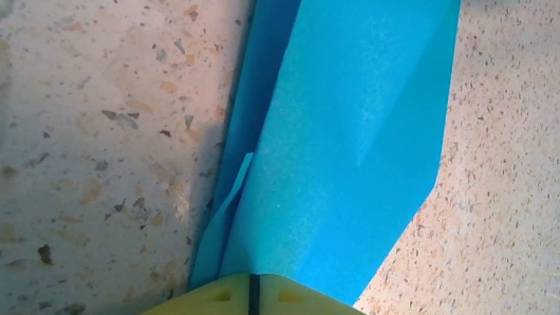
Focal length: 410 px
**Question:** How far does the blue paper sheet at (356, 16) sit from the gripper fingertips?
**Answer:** 67 millimeters

